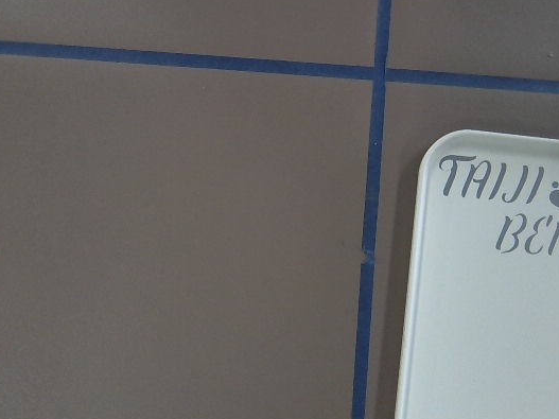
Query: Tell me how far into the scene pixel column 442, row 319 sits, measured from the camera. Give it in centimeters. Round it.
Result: 37 centimeters
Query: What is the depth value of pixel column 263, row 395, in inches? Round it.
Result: 14 inches
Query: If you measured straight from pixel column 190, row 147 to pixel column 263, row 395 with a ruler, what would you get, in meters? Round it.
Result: 0.19 meters
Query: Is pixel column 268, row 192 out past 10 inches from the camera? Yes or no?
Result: yes
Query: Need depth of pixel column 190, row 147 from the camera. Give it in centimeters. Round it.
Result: 36 centimeters
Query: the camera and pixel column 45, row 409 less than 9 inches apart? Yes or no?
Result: no
